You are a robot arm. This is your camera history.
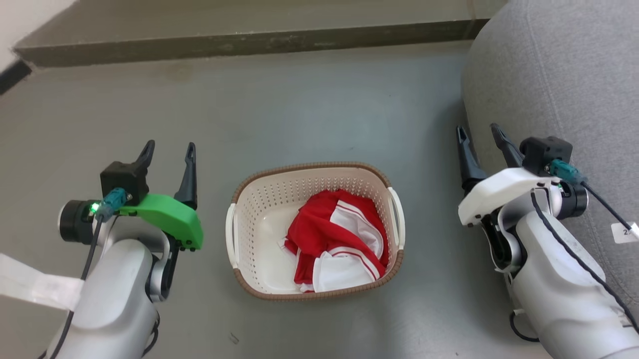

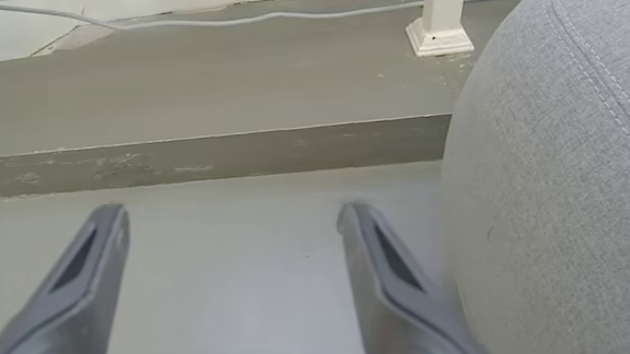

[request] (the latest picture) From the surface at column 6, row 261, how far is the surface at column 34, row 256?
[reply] 38mm
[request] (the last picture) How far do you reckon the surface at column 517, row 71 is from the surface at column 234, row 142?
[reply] 375mm
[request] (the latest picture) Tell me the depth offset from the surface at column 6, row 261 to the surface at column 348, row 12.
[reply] 227mm
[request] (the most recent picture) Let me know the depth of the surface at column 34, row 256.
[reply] 611mm
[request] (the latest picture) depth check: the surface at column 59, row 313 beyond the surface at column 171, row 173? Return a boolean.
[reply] false
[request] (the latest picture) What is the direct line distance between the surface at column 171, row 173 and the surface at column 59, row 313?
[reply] 621mm
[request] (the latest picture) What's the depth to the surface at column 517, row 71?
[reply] 349mm
